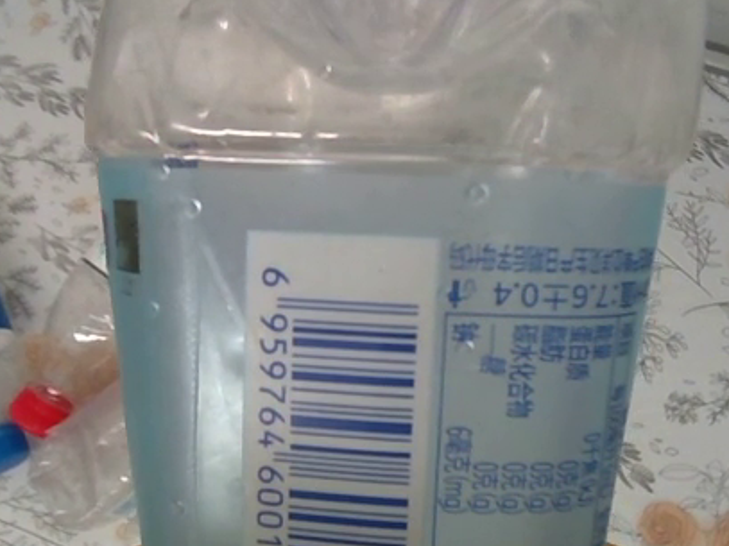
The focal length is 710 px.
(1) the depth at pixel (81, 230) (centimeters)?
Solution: 43.3 cm
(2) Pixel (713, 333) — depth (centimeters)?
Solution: 39.4 cm
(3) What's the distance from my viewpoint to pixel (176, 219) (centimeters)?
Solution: 5.6 cm
